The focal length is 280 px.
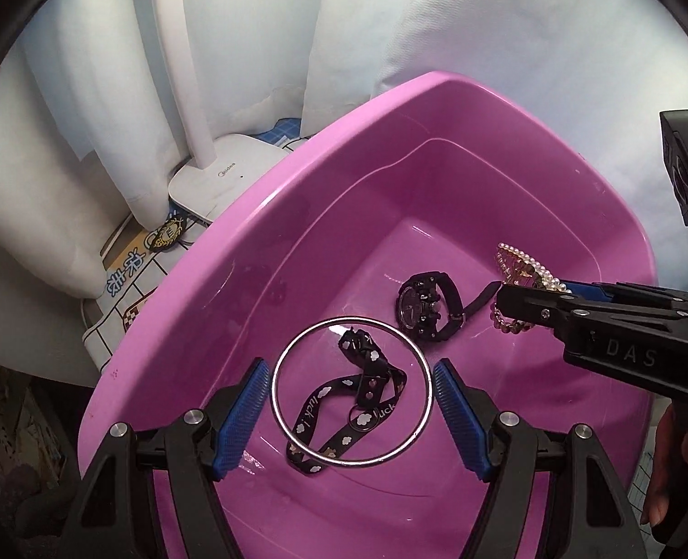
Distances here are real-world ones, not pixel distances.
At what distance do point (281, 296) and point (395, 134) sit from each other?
0.401 feet

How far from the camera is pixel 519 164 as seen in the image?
0.198 metres

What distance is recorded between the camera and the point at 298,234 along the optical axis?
0.133m

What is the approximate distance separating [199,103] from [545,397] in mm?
462

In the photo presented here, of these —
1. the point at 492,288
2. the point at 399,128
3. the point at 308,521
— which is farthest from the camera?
the point at 492,288

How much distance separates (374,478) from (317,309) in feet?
0.565

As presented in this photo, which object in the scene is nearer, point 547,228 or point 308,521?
point 308,521

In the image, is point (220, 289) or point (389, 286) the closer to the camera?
point (220, 289)

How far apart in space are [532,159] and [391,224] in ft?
0.531

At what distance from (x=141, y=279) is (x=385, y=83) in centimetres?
32.7

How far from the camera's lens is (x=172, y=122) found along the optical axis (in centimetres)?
25.0

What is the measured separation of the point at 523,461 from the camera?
0.049 meters

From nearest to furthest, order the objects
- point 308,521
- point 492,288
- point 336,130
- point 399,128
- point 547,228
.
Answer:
point 336,130 → point 399,128 → point 308,521 → point 547,228 → point 492,288

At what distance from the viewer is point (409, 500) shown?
206 millimetres

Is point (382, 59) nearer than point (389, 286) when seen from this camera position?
Yes

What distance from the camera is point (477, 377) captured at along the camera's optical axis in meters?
0.261

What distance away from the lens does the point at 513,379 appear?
0.809 ft

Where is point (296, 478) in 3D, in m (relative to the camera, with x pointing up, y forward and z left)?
(-0.183, 0.208, 0.045)

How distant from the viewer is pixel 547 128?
16.0cm

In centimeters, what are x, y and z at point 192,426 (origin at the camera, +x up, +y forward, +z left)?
(-4.3, 6.5, 4.5)

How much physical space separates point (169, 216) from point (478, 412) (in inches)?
14.80

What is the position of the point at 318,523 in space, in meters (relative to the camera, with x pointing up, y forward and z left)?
(-0.226, 0.186, 0.026)

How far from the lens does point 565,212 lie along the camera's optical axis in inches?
7.68
